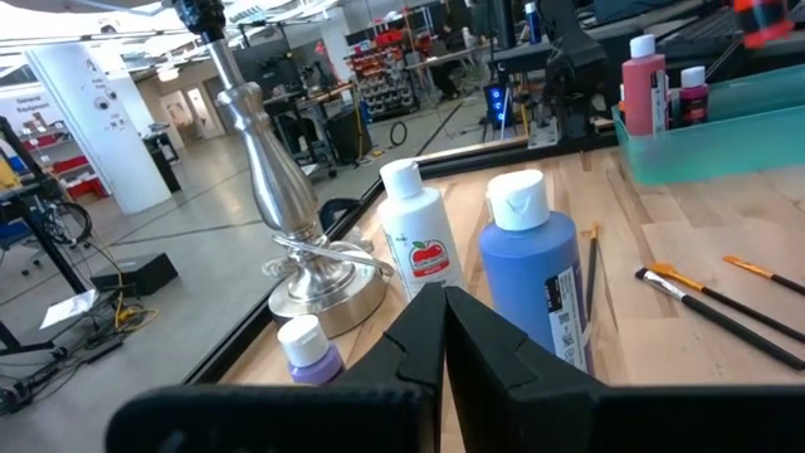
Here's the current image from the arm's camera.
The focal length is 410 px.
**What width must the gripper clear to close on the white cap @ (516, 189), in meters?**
Looks like 0.030 meters.

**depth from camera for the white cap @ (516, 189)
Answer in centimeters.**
Approximately 20.8 centimeters.

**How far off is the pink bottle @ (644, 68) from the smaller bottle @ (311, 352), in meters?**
Straight line: 0.520 meters.

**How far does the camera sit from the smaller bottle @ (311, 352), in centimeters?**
Approximately 30.4 centimeters.

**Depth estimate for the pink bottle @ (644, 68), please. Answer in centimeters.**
It's 51.1 centimeters away.

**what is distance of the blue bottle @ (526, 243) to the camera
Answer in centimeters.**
About 21.1 centimeters.

